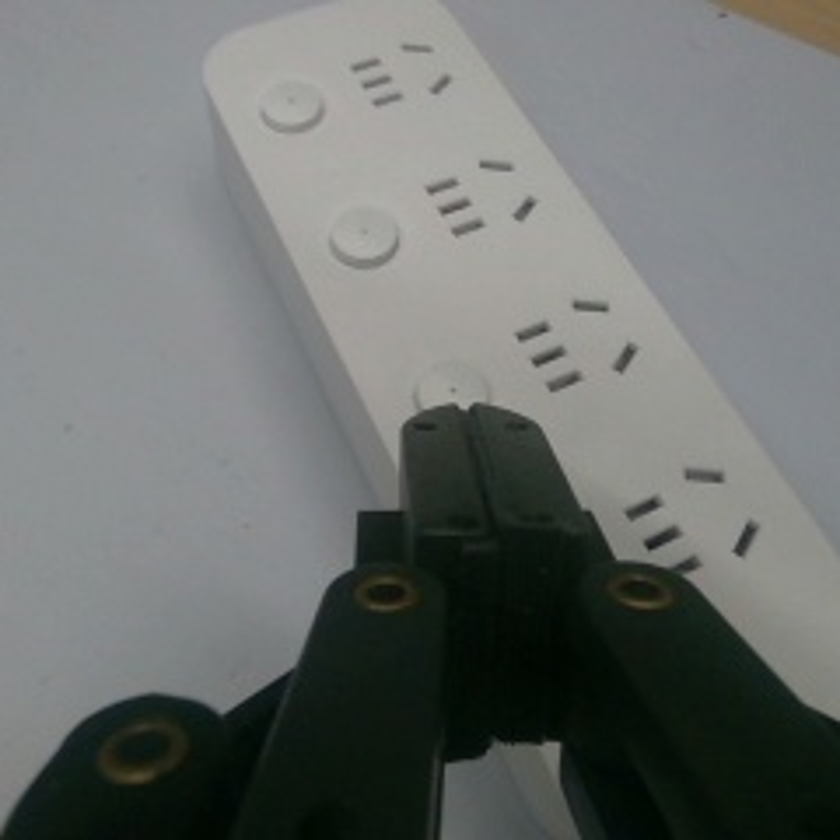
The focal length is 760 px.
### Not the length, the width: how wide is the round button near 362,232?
0.014 meters

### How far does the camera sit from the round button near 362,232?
0.163 meters

